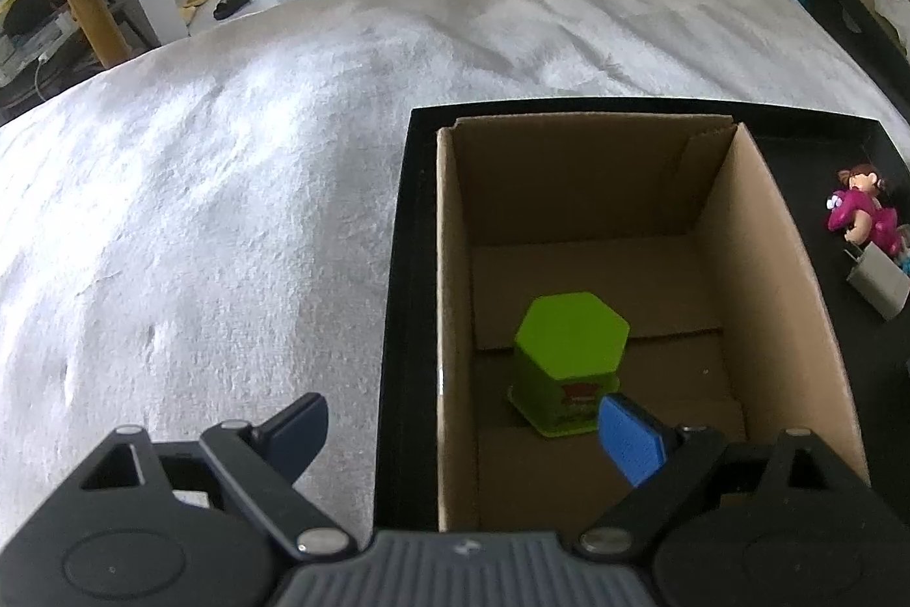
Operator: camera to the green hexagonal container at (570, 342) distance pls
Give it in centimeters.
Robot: 20.2
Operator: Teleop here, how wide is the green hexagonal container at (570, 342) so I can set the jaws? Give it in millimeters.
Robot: 45
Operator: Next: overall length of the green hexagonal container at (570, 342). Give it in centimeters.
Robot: 6.9
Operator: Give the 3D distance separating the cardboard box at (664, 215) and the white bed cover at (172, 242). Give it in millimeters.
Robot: 361
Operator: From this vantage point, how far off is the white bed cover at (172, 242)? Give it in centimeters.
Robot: 34.0
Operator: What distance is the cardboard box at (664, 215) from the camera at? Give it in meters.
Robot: 0.265
